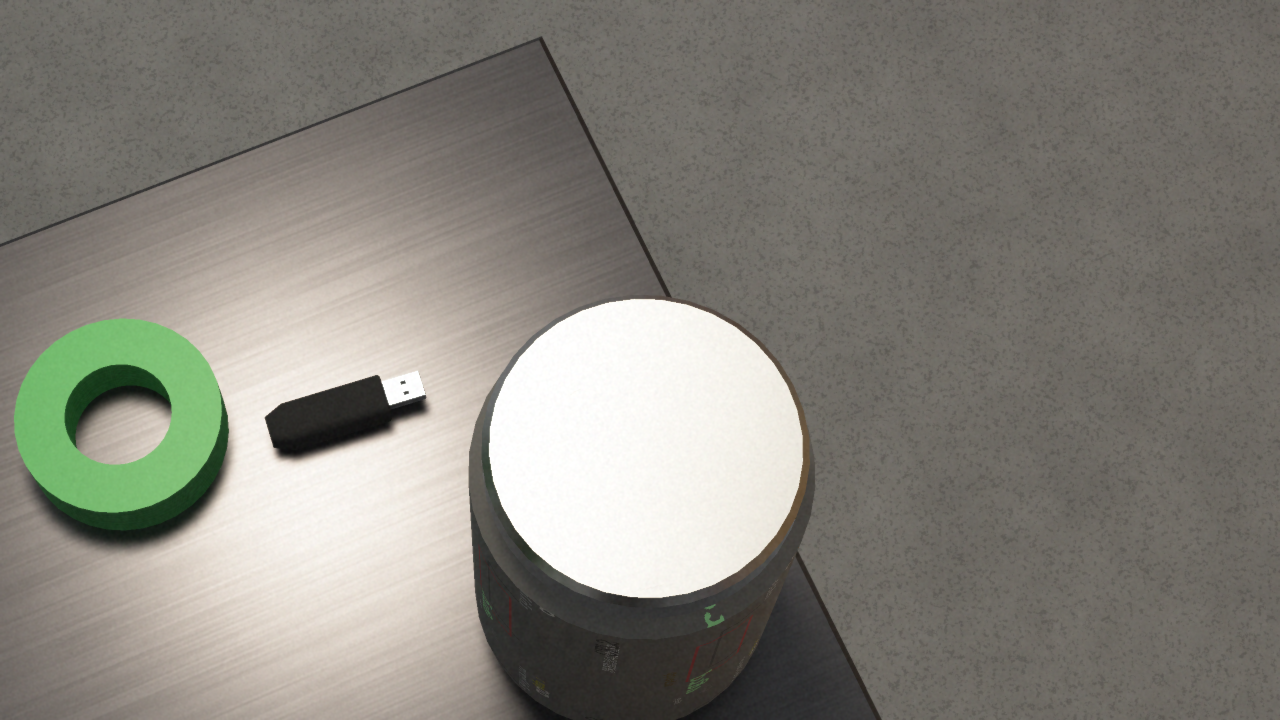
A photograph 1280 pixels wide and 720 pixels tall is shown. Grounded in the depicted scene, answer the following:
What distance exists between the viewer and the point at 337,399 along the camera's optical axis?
28.04 inches

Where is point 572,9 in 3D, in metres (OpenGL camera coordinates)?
(-0.048, 0.248, -1.648)

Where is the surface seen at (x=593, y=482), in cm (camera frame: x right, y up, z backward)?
(-1.2, -3.0, -57.5)

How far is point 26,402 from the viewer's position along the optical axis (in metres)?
0.700

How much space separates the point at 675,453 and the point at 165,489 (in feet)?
0.622

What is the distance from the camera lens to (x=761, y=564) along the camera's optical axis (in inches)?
22.53

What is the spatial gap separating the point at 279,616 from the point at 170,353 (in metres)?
0.087

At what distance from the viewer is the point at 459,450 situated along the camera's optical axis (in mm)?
722

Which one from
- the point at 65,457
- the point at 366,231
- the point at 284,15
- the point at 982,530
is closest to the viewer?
the point at 65,457

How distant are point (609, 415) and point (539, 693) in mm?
129

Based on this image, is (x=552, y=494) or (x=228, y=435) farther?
(x=228, y=435)

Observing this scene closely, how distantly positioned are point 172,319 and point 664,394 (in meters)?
0.214

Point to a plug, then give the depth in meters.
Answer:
[341, 410], 0.711 meters

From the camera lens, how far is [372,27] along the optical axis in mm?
1635

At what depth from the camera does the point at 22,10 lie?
1625 millimetres

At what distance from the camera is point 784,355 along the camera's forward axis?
1.565 m

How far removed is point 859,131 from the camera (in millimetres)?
1626

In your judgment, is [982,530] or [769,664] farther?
[982,530]
